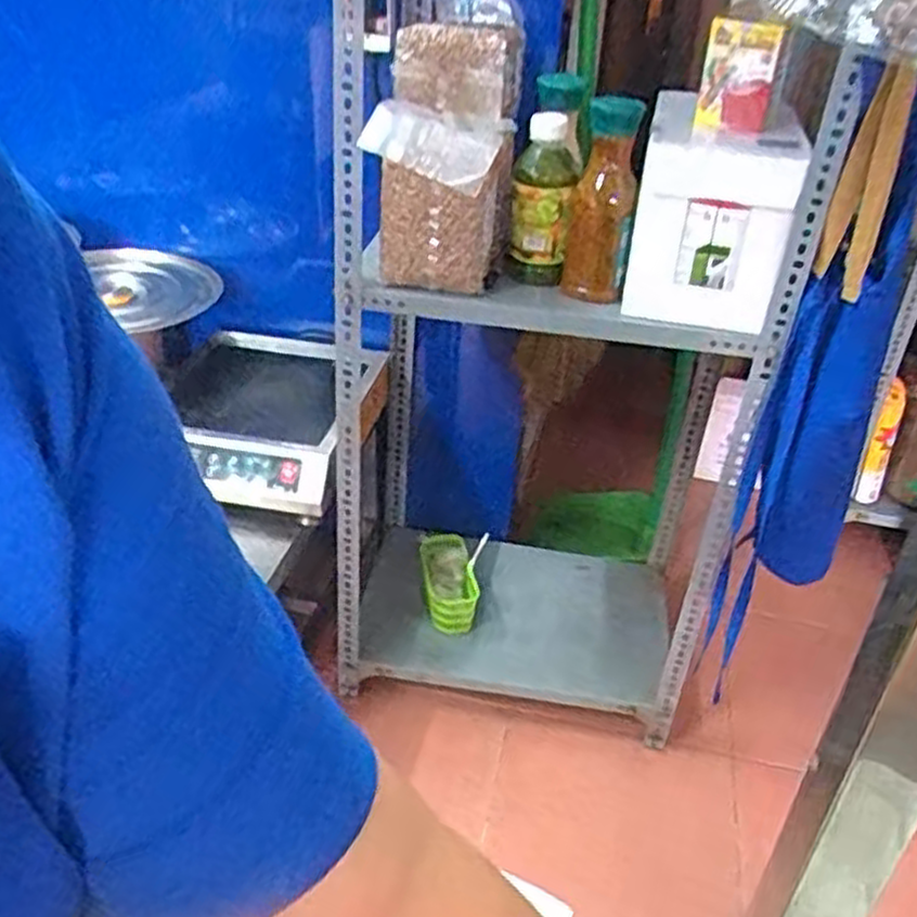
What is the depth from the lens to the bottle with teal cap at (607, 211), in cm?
112.3
